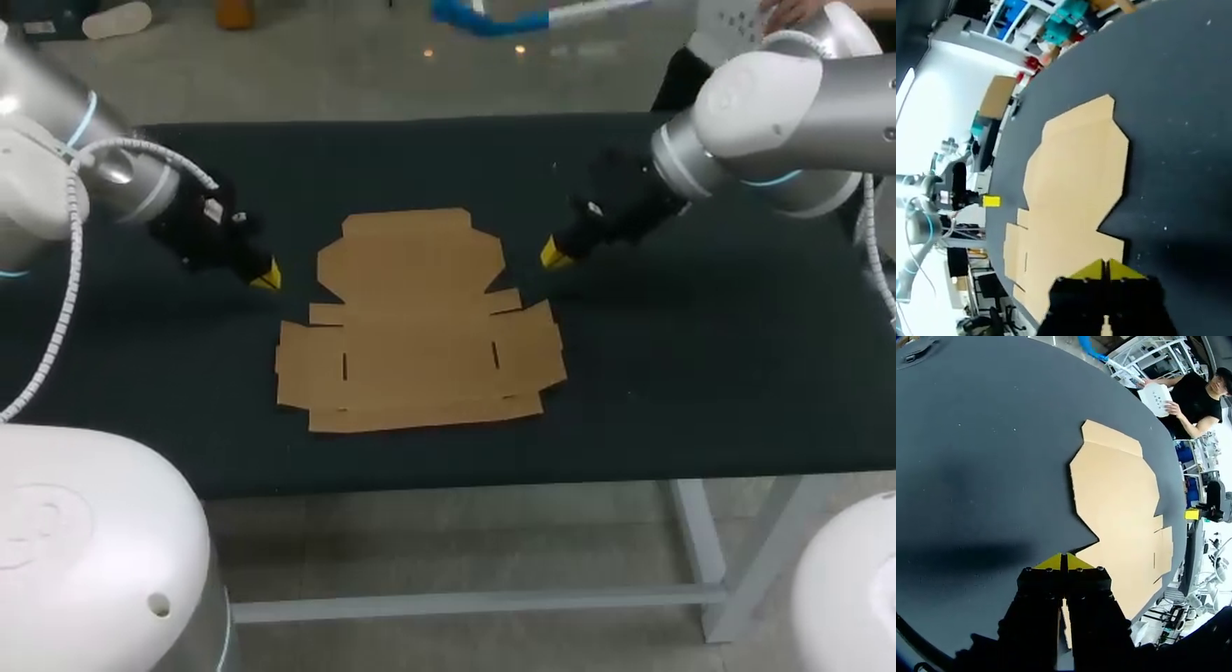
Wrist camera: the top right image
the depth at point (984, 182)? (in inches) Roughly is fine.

Approx. 104 inches.

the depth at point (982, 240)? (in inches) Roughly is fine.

Approx. 69 inches.

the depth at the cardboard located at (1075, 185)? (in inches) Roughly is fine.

Approx. 10 inches.

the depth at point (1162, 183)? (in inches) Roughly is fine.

Approx. 6 inches.

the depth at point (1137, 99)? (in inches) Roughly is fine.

Approx. 8 inches.

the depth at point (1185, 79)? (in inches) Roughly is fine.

Approx. 6 inches.

